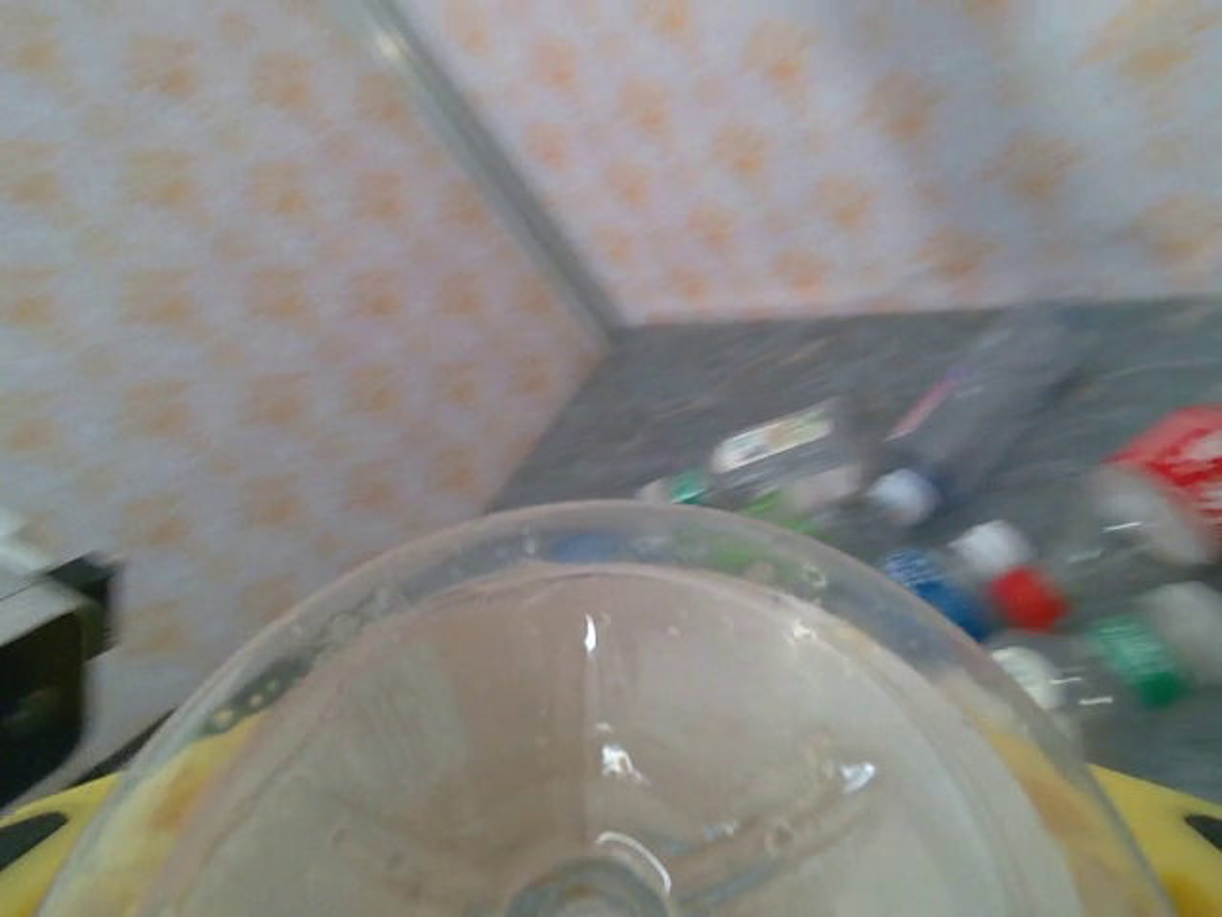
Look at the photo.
Question: Which would take more wrapping paper to cover completely, the bottle seen at column 957, row 434 or the red cap seen at column 1028, row 600?
Answer: The bottle

Question: Suppose the bottle seen at column 957, row 434 gets the label 'smaller item' and the red cap seen at column 1028, row 600 gets 'larger item'. Is that labeling mistaken?
Answer: Yes

Question: After mirroring the image left-to-right, is the red cap seen at column 1028, row 600 on the left or right side?
Answer: Left

Question: If you stood in front of the camera, facing it, which way, right or left, would you turn your head to look straight at the bottle seen at column 957, row 434?
Answer: Left

